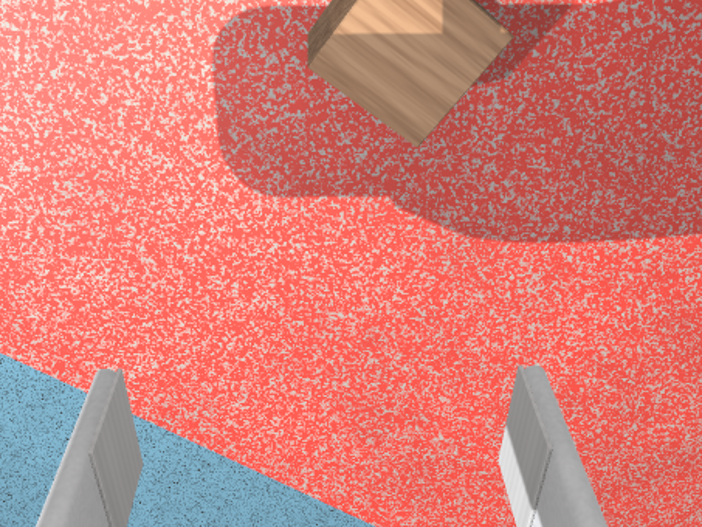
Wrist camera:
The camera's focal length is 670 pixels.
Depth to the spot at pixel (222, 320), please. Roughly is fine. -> ~14 inches
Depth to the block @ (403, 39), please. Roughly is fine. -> ~9 inches
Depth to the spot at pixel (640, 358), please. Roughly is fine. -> ~15 inches
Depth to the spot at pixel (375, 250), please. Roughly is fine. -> ~13 inches
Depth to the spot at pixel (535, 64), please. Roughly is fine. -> ~11 inches
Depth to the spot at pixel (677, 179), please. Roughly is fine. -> ~13 inches
